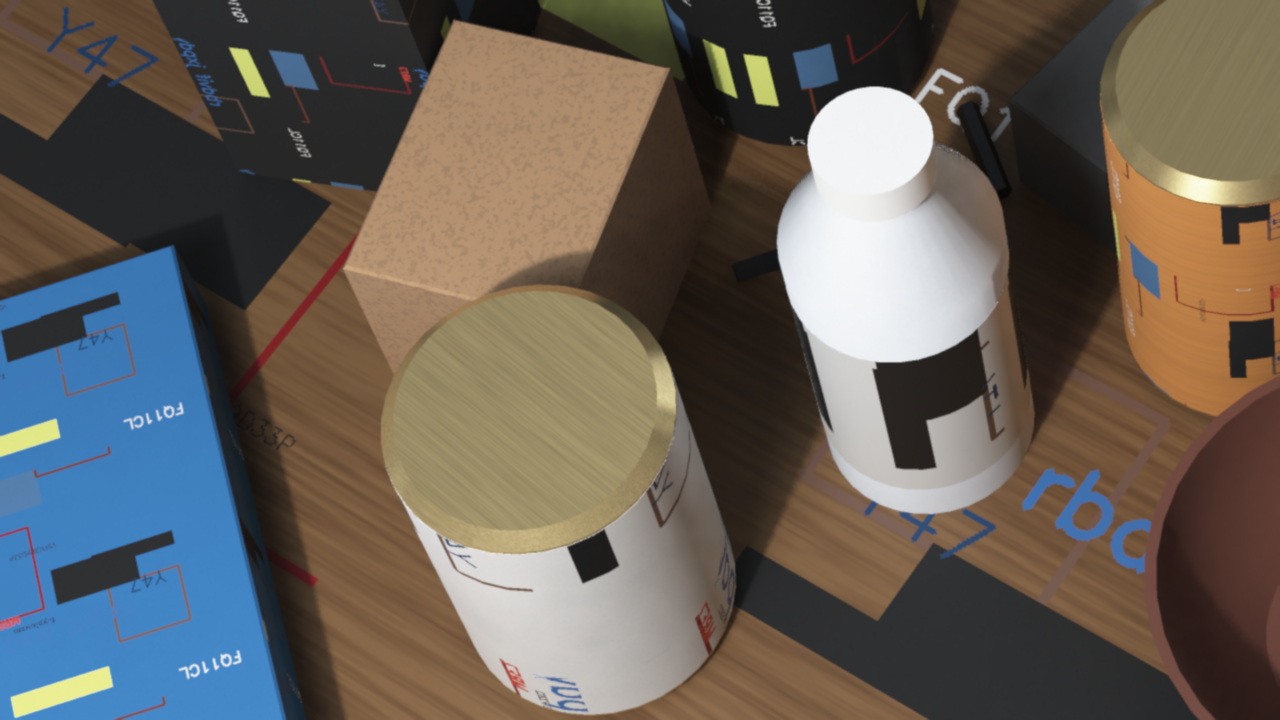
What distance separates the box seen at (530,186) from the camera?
975 millimetres.
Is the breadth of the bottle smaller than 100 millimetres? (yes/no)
Yes.
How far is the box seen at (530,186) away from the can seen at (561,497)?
116 millimetres.
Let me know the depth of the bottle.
902 millimetres.
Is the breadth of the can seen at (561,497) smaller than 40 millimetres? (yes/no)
No.
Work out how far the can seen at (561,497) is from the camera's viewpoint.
891 millimetres.
